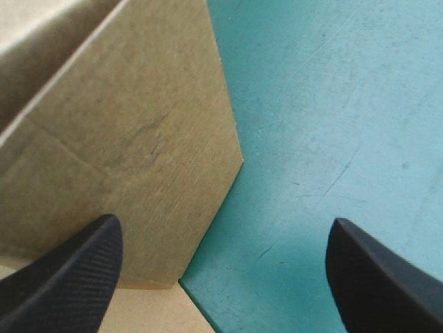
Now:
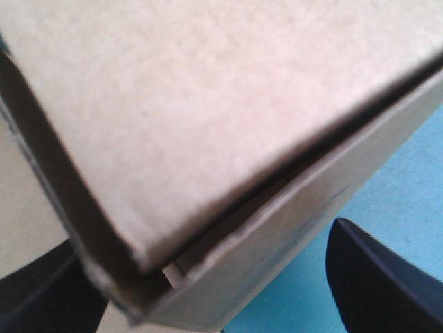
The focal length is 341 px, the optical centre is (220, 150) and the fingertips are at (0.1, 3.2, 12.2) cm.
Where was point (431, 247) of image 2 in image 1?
[317, 183]
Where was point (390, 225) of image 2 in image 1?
[281, 175]
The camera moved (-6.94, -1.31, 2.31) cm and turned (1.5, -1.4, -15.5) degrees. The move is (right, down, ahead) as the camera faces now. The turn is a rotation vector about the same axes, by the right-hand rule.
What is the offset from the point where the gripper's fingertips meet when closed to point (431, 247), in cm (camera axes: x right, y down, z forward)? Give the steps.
Match in image 1: (317, 183)
Lens distortion: small
With the camera's turn undone = (317, 183) rotated by (-1.5, 1.4, 15.5) degrees = (313, 218)
Disparity in x = 313 - 431 = -118 px
Pixels from centre = 313 - 220 = 93 px
Depth = (focal length * move right - pixels from centre * move ahead) / disparity = (341 * (-6.94) - 93 * 2.31) / (-118) = (-2366.54 - 214.83) / (-118) = -2581.37 / (-118) = 21.9 cm
Right of the camera ~ 13.4 cm
Down from the camera ~ 6.1 cm
From the fingertips = (right, down, depth) - fingertips = (13.4, 6.1, 21.9) - (0.1, 3.2, 12.2) = (13.3, 2.9, 9.7) cm
Between the fingers? no
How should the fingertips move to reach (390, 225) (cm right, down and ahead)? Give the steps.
Match in image 1: (281, 175)
Lens distortion: small
With the camera's turn undone = (281, 175) rotated by (-1.5, 1.4, 15.5) degrees = (280, 201)
Disparity in x = 280 - 390 = -110 px
Pixels from centre = 280 - 220 = 60 px
Depth = (focal length * move right - pixels from centre * move ahead) / disparity = (341 * (-6.94) - 60 * 2.31) / (-110) = (-2366.54 - 138.6) / (-110) = -2505.14 / (-110) = 22.8 cm
Right of the camera ~ 11.2 cm
Down from the camera ~ 4.9 cm
From the fingertips = (right, down, depth) - fingertips = (11.2, 4.9, 22.8) - (0.1, 3.2, 12.2) = (11.1, 1.7, 10.6) cm
Between the fingers? no
